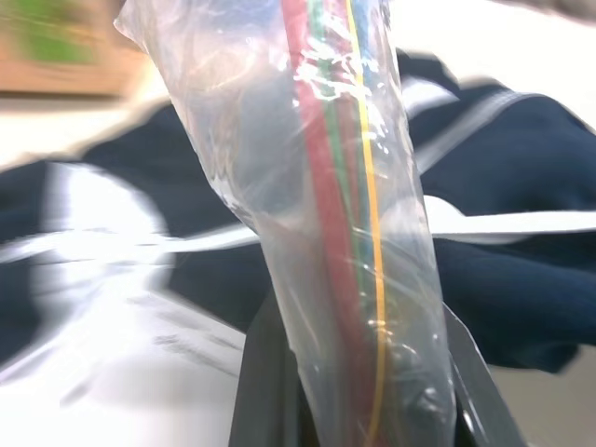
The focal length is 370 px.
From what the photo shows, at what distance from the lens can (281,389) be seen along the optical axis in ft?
0.167

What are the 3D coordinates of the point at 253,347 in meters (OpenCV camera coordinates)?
(-0.007, 0.019, 0.057)

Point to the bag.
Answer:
(326,224)

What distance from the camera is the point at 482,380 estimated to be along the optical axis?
0.055 metres

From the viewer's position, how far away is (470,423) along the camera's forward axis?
5.1cm

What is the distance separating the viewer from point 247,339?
58 mm

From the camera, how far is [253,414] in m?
0.050

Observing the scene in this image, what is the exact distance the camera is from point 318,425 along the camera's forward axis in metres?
0.054

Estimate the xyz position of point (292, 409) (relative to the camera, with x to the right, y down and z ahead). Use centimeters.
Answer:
(-0.1, 2.5, 4.9)

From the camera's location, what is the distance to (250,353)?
0.184ft

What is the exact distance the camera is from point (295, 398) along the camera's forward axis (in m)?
0.051
